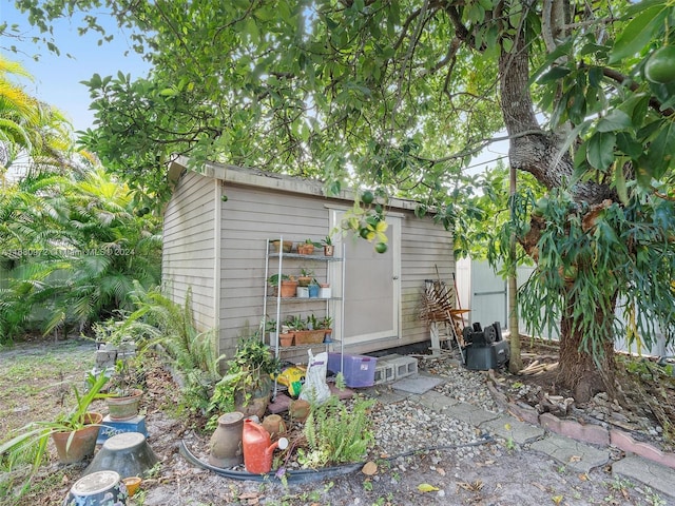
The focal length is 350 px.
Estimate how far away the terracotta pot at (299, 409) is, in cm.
302.1
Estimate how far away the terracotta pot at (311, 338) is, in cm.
395.9
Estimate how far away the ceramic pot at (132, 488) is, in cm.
215.4
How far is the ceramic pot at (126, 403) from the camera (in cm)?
281.2
